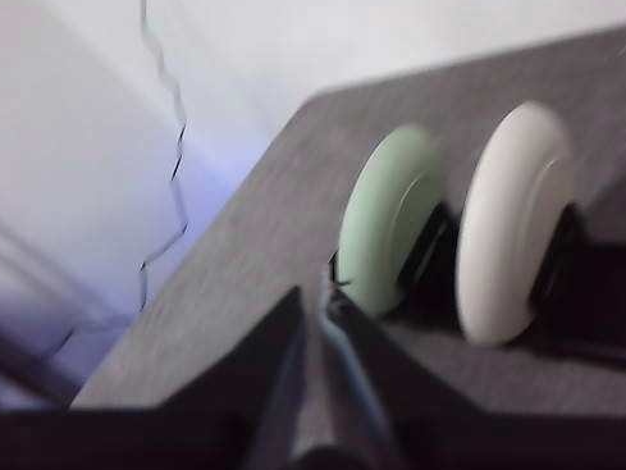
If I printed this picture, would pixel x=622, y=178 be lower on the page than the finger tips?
No
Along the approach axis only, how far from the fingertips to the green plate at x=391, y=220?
34.5 cm
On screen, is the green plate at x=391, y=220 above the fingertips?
Yes
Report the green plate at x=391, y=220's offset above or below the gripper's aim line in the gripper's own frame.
13.6 cm down
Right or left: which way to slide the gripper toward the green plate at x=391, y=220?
Right
